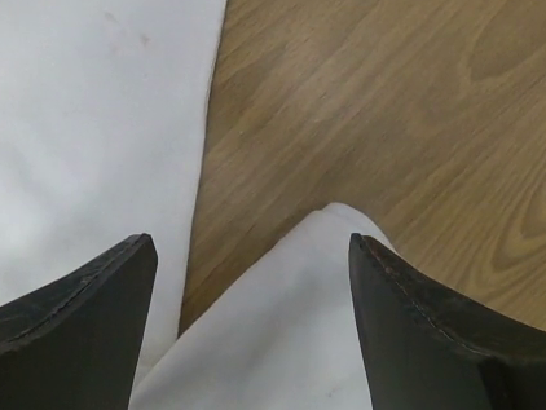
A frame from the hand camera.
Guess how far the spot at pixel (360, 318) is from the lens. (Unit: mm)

About 140 mm.

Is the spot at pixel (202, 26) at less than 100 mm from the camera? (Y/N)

N.

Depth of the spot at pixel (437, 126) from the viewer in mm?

About 227 mm.

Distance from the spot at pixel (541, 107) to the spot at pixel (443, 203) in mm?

About 69 mm.

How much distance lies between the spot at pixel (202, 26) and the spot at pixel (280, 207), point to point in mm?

About 83 mm.

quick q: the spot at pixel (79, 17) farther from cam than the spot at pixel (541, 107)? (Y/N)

N.

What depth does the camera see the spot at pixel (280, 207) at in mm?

About 212 mm.

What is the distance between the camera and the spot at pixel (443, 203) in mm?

About 224 mm.

